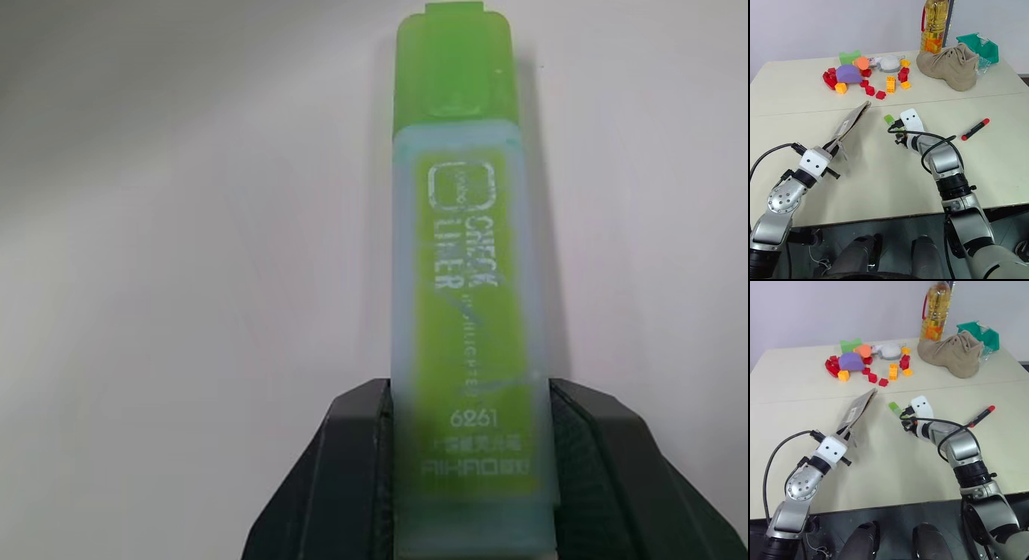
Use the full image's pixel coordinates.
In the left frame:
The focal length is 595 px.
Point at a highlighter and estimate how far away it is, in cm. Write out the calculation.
Pixel: (466, 294)
Edges: (392, 282), (530, 277)
Apparent size = sqrt((530 - 392)**2 + (282 - 277)**2) = 138 px
True size ~ 2.2 cm
Depth = focal length * true size / apparent size = 595 * 2.2 / 138 = 9.5 cm
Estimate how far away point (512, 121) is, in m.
0.107
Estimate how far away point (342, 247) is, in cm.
12.1
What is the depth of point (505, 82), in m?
0.110
